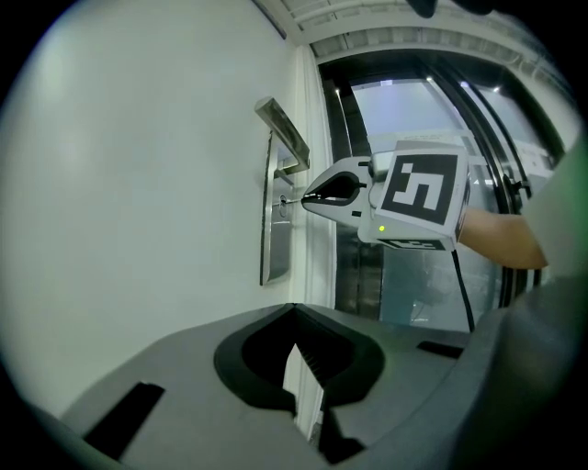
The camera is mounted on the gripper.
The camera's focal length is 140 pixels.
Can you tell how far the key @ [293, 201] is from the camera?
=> Its depth is about 256 mm.
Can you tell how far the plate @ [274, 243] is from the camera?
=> Its depth is about 208 mm.
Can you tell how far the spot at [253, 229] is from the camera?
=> Its depth is about 184 mm.
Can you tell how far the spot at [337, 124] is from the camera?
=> Its depth is about 566 mm.
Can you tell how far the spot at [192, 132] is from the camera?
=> Its depth is about 104 mm.
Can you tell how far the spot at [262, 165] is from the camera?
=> Its depth is about 202 mm.
